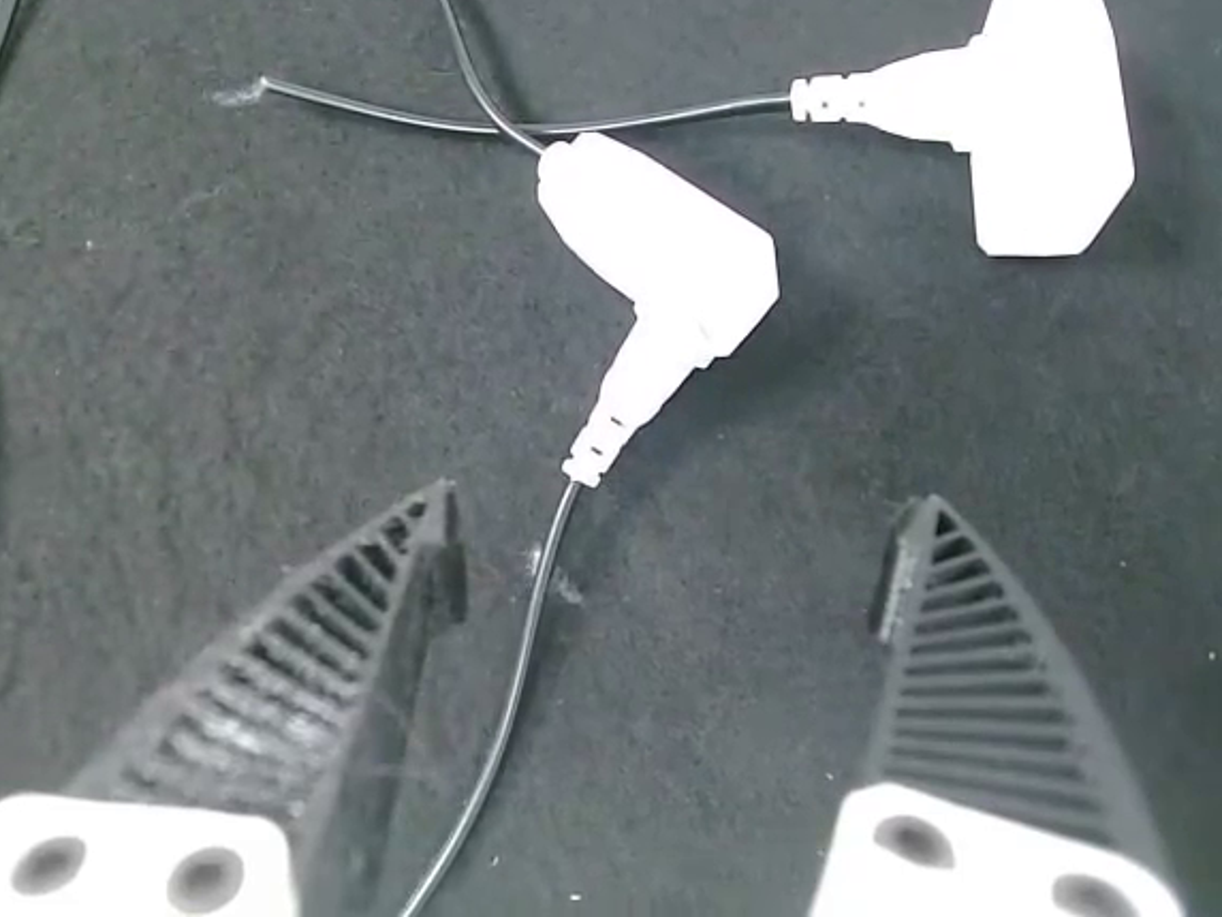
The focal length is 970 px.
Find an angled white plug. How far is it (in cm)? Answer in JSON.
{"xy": [1024, 99], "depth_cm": 18.2}
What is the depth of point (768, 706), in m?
0.189
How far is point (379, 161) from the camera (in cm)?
24.2
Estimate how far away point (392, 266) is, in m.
0.233
